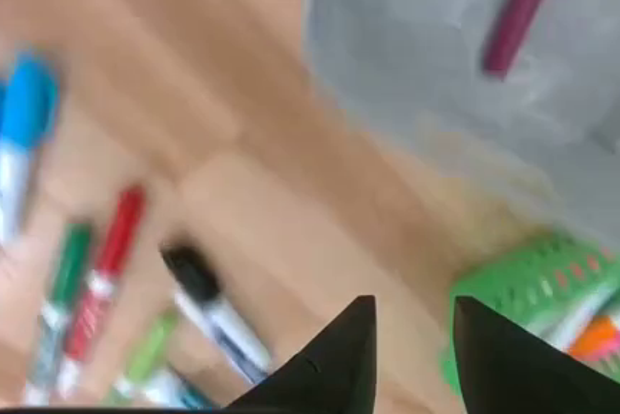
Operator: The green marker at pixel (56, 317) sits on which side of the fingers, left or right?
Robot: Left.
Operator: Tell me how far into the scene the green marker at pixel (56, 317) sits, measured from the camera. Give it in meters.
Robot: 0.227 m.
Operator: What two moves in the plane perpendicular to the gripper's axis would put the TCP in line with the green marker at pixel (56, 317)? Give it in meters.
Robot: Left 0.166 m, down 0.063 m.
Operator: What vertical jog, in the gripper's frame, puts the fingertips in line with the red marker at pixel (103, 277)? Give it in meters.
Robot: Down 0.041 m.
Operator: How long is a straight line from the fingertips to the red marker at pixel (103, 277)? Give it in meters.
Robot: 0.176 m.
